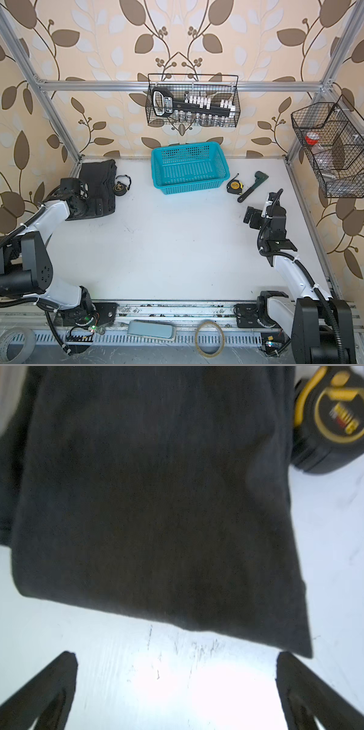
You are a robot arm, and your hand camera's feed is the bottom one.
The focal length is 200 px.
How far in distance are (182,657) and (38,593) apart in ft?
0.397

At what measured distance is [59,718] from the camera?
80 mm

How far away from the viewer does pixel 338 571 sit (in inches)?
6.78

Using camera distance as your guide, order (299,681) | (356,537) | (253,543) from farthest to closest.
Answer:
(356,537)
(253,543)
(299,681)

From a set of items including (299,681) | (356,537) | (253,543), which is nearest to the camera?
(299,681)

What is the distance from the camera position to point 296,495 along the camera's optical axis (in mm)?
173

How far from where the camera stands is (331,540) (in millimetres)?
173

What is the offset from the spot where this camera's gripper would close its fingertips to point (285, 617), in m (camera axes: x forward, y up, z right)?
(0.022, 0.014, 0.061)

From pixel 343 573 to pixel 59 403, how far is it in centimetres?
24.3

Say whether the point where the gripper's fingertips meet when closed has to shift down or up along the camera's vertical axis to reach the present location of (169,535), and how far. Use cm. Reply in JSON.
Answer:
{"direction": "up", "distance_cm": 5.9}

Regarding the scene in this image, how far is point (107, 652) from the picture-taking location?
0.572ft

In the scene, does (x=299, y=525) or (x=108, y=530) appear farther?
(x=299, y=525)

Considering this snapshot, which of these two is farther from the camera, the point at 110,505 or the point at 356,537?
the point at 356,537

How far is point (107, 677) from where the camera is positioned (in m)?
0.174

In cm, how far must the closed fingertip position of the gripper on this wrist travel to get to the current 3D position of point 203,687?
10.1

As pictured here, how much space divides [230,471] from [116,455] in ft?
0.259

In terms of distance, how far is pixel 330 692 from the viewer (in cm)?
7.0

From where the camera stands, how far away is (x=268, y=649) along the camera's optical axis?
173 mm

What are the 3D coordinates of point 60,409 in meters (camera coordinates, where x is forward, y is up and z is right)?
(0.131, 0.085, -0.080)

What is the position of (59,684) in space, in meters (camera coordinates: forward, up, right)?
(0.079, -0.051, -0.049)

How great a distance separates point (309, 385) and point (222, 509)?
0.331 feet

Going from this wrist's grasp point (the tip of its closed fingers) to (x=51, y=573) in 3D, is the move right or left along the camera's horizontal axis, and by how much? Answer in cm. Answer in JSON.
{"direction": "left", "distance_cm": 8.6}

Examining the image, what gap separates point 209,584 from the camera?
132 mm

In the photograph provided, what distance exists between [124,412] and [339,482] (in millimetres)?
178

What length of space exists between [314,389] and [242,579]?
0.429ft

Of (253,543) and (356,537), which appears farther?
(356,537)

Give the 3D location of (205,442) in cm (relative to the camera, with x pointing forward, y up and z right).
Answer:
(14.0, 6.8, 1.6)
